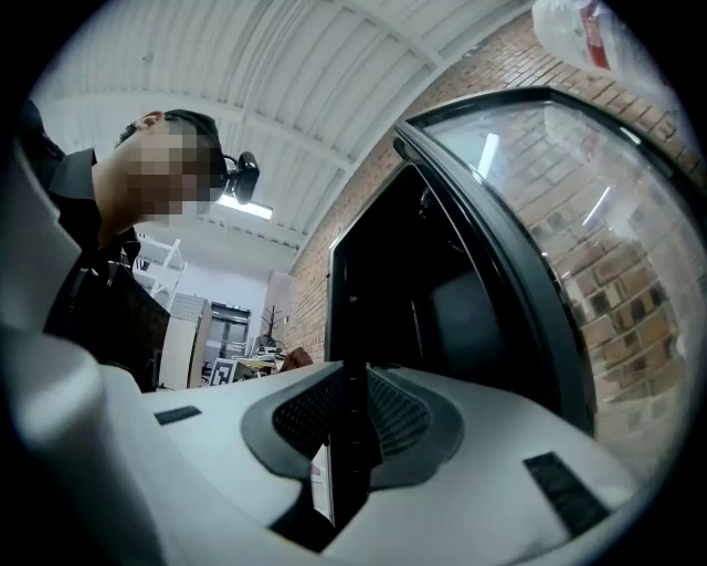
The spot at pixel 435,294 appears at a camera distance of 20.1 inches.
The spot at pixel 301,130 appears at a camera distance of 58.0 inches.
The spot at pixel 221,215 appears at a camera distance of 90.3 inches.
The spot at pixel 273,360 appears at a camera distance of 52.0 inches.
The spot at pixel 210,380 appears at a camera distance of 8.4 inches.
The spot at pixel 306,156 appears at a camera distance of 68.7 inches.
